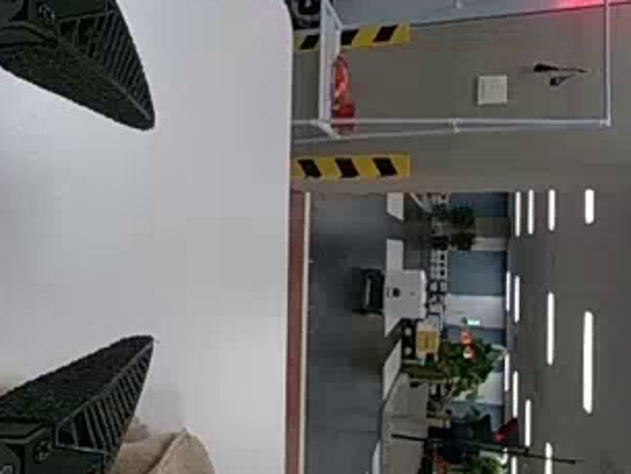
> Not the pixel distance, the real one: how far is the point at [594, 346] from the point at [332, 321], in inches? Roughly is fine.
Estimated: 151 in.
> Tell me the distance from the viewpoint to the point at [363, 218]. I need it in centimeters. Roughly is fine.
Somewhere near 511 cm.
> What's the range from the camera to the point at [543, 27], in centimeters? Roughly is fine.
192 cm from the camera.
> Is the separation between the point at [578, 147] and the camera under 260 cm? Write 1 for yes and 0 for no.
1
